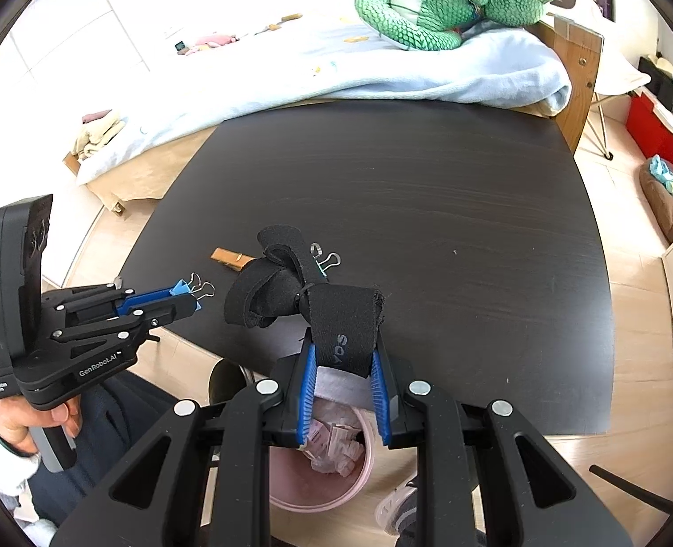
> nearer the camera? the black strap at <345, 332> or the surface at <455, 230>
black strap at <345, 332>
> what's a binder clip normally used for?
holding sheets of paper together
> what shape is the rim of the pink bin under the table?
The rim of the pink bin is round.
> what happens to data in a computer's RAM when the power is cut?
Ordinary RAM is volatile, so its data is lost.
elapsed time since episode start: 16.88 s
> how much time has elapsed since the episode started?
16.88 s have elapsed since the episode started.
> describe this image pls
A gripper with blue-lined jaws holds a black strap at the edge of a dark table, with a second handheld gripper on the left and a bed with a green plush behind.
